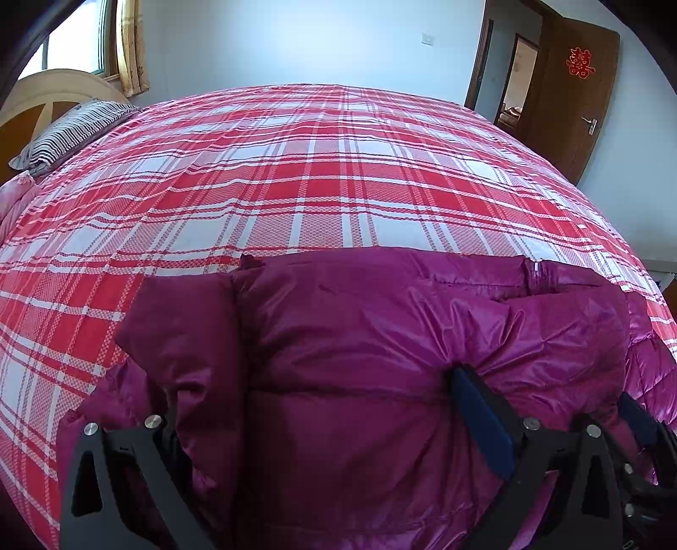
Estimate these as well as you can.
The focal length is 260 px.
[request] What's the distance between the red-and-white plaid bedspread at x=321, y=182 and the surface at x=433, y=448, in inches? Round it. Reply in plain English. If something is missing from the image, reply "missing".
[reply] It comes to 9 inches.
[request] how far is the surface at x=356, y=178 from the surface at x=476, y=222 in real life
(in inches) Round it. Reply in plain English.
[reply] About 5 inches apart.
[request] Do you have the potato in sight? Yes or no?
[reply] no
